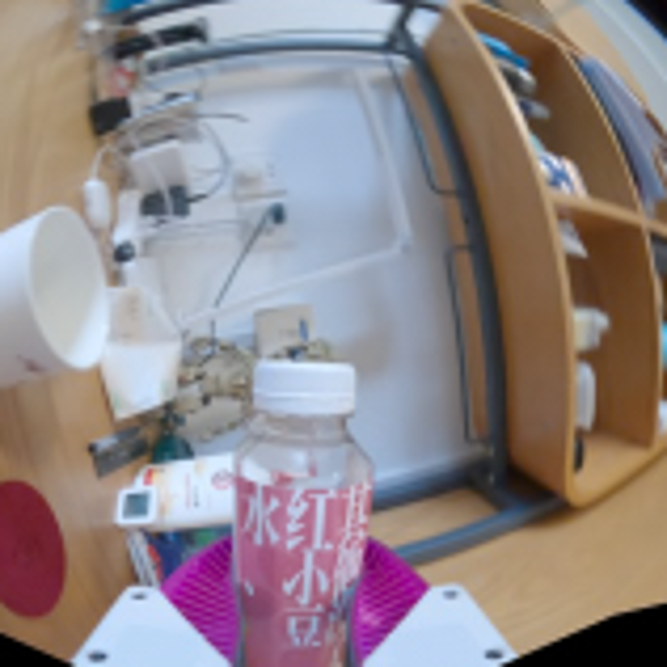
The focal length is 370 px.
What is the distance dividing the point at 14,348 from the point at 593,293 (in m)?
0.812

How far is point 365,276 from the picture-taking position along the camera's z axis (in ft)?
1.943

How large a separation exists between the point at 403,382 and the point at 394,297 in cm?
14.0

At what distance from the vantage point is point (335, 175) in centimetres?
57.8

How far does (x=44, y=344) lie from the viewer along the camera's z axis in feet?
0.345

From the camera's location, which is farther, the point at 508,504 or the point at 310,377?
the point at 508,504

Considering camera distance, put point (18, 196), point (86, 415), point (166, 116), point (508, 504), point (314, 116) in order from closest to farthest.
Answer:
point (18, 196)
point (86, 415)
point (166, 116)
point (508, 504)
point (314, 116)

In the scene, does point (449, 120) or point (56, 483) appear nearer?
point (56, 483)

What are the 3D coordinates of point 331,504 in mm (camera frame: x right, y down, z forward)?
(0, 49, 98)

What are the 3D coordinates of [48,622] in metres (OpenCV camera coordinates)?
(-0.167, 0.168, 0.114)

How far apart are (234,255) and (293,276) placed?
0.097 metres

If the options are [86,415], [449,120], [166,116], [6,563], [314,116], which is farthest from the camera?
[314,116]

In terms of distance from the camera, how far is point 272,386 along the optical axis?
10.9 cm

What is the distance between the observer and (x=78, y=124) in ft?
0.913

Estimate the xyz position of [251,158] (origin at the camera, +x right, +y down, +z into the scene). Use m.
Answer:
(-0.124, -0.291, 0.546)

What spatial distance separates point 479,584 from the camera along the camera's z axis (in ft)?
1.104

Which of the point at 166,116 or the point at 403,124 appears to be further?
the point at 403,124

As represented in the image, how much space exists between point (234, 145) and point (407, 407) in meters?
0.525

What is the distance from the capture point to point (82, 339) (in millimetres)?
155

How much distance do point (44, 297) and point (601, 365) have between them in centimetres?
83.2

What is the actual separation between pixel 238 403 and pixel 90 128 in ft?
1.294

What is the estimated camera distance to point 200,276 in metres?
0.537

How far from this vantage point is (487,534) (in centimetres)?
41.2
